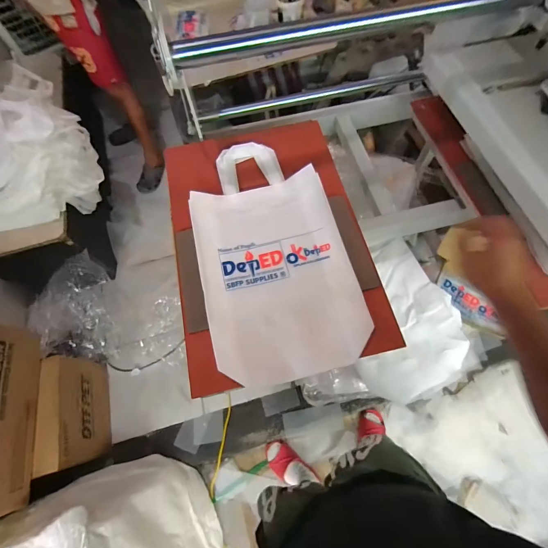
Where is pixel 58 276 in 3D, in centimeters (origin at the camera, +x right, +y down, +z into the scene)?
(-92.6, 1.0, 127.0)

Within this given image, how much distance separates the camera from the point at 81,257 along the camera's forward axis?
50.40 inches

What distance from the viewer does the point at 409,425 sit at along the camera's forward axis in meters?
1.316

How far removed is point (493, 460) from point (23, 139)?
2.247m

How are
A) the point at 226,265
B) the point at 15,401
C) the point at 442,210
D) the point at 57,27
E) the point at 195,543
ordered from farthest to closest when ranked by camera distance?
1. the point at 57,27
2. the point at 195,543
3. the point at 15,401
4. the point at 442,210
5. the point at 226,265

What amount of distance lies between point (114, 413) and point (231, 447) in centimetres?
54.4

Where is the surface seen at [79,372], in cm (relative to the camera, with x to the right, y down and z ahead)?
(-77.5, 39.5, 117.7)

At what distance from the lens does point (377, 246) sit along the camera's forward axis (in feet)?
2.827

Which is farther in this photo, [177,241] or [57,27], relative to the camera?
[57,27]

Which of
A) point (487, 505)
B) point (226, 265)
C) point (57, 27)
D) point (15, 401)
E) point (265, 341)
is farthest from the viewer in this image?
point (57, 27)

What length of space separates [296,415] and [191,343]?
88.8cm

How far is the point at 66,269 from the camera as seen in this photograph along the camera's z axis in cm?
126.3

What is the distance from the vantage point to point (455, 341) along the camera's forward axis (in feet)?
2.471

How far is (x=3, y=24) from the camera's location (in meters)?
1.680

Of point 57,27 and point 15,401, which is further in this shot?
point 57,27

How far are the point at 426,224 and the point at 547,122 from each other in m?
0.308

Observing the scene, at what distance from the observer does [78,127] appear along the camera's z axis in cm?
120.6

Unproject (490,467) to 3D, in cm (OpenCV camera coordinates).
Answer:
(92.9, 83.4, 126.9)

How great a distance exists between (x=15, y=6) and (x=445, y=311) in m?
2.705

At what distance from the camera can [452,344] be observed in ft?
2.470

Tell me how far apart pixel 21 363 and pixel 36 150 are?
75.9 cm

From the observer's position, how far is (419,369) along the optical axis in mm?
749
